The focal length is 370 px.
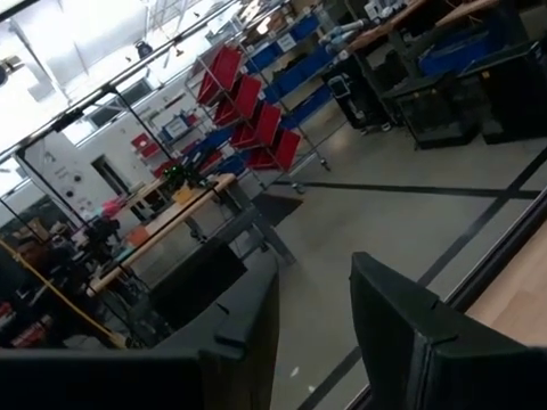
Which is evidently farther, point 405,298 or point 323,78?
point 323,78

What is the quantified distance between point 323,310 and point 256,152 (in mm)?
2195

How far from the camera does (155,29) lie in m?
4.464

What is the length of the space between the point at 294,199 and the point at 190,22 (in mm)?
2534

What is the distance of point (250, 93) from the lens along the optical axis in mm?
3616

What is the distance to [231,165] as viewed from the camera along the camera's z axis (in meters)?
4.246

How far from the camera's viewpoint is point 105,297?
242.9cm

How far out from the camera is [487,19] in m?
3.027

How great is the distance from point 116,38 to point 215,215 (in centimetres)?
277.0

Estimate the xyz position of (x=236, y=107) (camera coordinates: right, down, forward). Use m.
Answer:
(-0.359, -0.943, 3.584)

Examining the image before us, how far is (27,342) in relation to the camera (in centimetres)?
269.3

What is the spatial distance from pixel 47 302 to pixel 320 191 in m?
2.572

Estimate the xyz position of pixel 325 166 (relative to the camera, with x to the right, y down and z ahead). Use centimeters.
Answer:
(62.3, -45.9, 445.6)

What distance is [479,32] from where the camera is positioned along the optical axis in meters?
2.990

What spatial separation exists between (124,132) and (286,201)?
6.210 ft

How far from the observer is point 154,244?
2.472 m

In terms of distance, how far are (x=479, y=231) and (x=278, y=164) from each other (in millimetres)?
2249

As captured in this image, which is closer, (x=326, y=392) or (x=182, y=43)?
(x=326, y=392)

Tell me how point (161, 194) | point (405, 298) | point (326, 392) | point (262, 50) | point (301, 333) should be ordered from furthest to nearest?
point (262, 50)
point (161, 194)
point (301, 333)
point (326, 392)
point (405, 298)

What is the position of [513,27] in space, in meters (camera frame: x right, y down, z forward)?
(1.871, -1.383, 2.861)

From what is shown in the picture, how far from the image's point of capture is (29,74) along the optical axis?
3.937m

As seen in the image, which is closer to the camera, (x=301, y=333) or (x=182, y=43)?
(x=301, y=333)

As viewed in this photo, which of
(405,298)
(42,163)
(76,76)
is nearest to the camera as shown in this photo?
(405,298)
